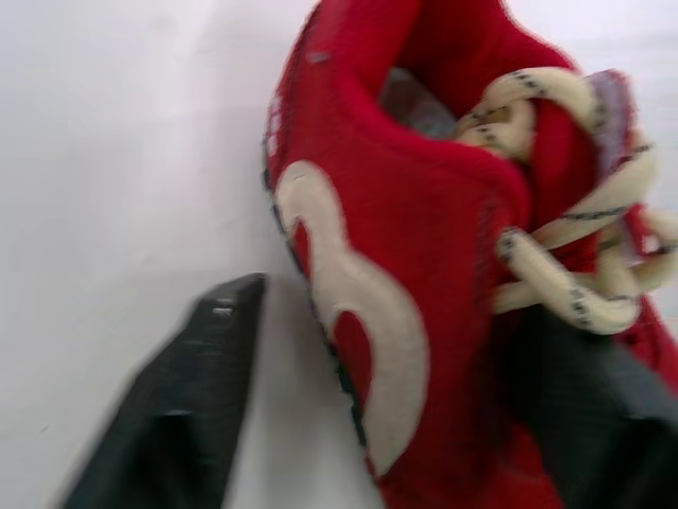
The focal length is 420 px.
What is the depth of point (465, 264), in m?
0.066
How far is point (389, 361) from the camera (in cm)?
7.3
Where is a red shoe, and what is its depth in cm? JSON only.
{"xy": [404, 223], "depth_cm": 6.9}
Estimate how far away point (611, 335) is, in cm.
6.7
